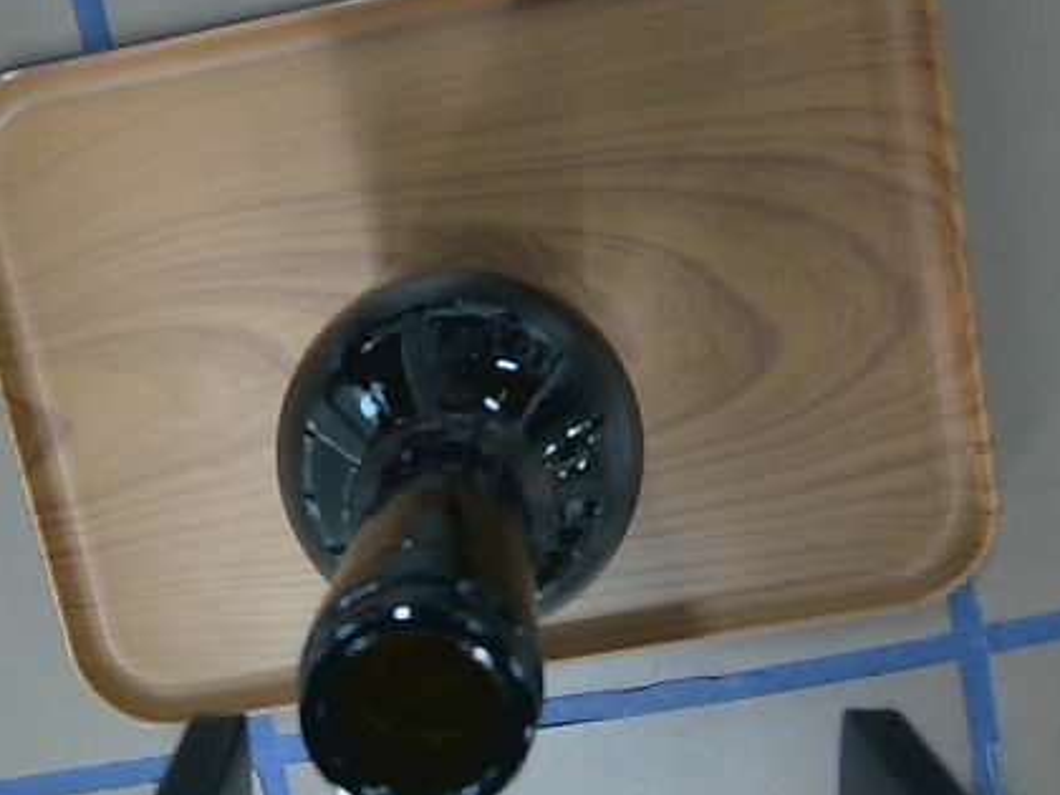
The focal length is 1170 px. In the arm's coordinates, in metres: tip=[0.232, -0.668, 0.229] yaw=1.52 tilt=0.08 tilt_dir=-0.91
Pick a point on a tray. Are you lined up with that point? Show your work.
Tray: pixel (680, 129)
Spot straight below the gripper: (534, 600)
Error right in the picture ≈ 0.047 m
Error up in the picture ≈ 0.088 m
Picture right, in the arm's axes = (cos(yaw), sin(yaw)) = (cos(1.52), sin(1.52)) = (0.051, 0.999)
Picture up, in the arm's axes = (-sin(yaw), cos(yaw)) = (-0.999, 0.051)
Move = error right * picture right + error up * picture up = 0.047 * (0.051, 0.999) + 0.088 * (-0.999, 0.051) = (-0.086, 0.051) m
New position = tip + move = (0.232, -0.668) + (-0.086, 0.051) = (0.146, -0.617) m
Distance to move = sqrt((-0.086)^2 + 0.051^2) = 0.100 m
Lined up (within 0.02 m)? 0.100 >= 0.02, so no
